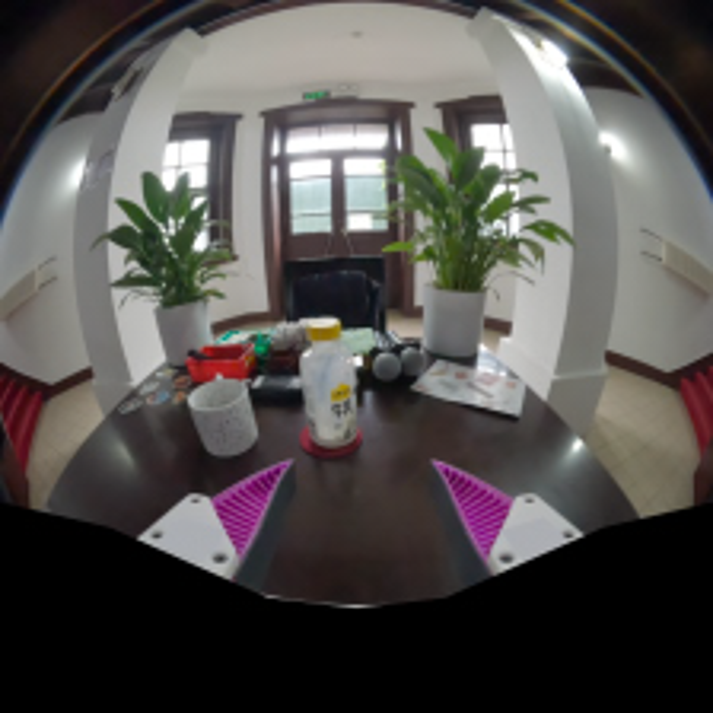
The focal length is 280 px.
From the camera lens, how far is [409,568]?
196mm

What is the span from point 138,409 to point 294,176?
11.761 ft

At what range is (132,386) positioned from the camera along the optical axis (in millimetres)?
1067

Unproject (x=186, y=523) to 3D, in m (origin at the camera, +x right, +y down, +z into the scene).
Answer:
(-0.063, 0.062, 0.073)

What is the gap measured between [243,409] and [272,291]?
3248mm

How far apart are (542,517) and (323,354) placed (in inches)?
10.97

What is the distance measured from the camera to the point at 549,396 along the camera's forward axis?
105.5cm

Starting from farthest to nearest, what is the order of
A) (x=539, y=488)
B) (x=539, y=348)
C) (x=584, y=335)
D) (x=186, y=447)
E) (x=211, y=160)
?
(x=211, y=160) > (x=539, y=348) > (x=584, y=335) > (x=186, y=447) > (x=539, y=488)

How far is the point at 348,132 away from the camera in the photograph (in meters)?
2.771

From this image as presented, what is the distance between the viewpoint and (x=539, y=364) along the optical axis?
45.20 inches

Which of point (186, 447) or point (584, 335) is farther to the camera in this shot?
point (584, 335)

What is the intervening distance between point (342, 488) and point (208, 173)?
393.1 cm

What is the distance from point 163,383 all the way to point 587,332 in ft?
5.242

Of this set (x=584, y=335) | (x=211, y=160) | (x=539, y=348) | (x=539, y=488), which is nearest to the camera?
(x=539, y=488)

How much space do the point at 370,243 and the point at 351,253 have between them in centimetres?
27.9

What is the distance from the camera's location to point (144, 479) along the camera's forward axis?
0.891 feet

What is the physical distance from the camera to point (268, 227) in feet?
9.785

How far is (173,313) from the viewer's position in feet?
1.855

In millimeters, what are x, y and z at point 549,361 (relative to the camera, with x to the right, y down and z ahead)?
(904, 27, 1086)

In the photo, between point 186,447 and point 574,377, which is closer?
point 186,447

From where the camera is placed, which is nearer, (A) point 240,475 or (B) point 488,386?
(A) point 240,475

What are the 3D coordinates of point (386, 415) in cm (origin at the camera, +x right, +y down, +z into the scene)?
(4.7, 9.5, 43.4)

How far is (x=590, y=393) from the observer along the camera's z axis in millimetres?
1052
